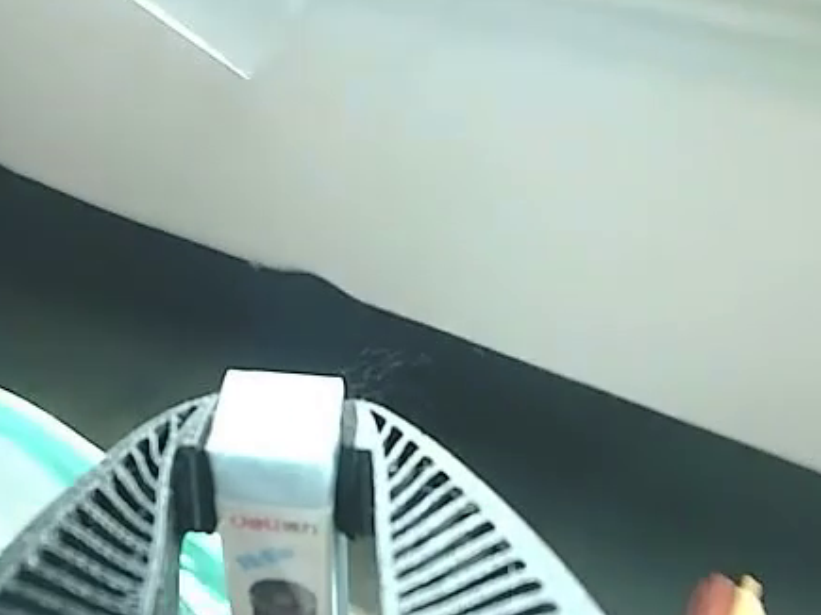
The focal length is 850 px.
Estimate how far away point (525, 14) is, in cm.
44.3
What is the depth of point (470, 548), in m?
0.095
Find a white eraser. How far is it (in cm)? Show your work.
Location: (274, 576)
Endpoints: (222, 543), (337, 544)
Size in the image = √((337 − 222)² + (544 − 543)²) = 115 px
Physical size ≈ 1.7 cm
Depth = focal length × physical size / size in the image = 850 × 1.7 / 115 = 12.6 cm
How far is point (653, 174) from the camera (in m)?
0.444
